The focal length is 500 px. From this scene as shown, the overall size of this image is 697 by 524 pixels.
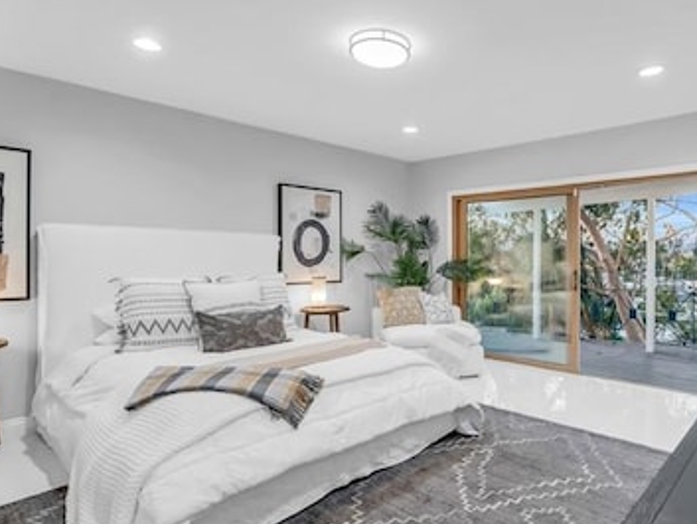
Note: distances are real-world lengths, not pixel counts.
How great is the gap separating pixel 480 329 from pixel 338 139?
2.65m

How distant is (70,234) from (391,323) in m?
2.66

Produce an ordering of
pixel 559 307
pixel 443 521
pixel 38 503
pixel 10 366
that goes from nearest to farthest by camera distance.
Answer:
1. pixel 443 521
2. pixel 38 503
3. pixel 10 366
4. pixel 559 307

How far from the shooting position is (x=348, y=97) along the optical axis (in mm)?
3795

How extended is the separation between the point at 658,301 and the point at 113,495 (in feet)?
19.0

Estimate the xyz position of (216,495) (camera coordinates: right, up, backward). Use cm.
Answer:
(-48, -88, -199)

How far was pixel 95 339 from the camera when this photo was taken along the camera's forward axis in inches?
145

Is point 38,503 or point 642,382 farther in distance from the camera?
point 642,382

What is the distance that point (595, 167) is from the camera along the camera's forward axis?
431cm

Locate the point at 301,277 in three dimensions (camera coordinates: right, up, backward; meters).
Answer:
(-0.42, -0.16, -5.05)

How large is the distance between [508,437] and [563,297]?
7.44 ft

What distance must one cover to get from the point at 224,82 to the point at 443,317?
9.42ft

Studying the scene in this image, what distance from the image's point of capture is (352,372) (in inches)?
106

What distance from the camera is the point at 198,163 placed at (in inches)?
175

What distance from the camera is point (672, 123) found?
3.78 metres

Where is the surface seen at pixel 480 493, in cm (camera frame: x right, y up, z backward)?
(67, -115, -241)

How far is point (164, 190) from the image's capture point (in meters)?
4.27

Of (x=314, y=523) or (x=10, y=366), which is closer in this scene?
(x=314, y=523)

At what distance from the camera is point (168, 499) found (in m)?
1.90

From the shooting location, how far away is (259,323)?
3450mm

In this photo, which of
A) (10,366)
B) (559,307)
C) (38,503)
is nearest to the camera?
(38,503)

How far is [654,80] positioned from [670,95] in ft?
1.37

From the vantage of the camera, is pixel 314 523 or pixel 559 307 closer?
pixel 314 523
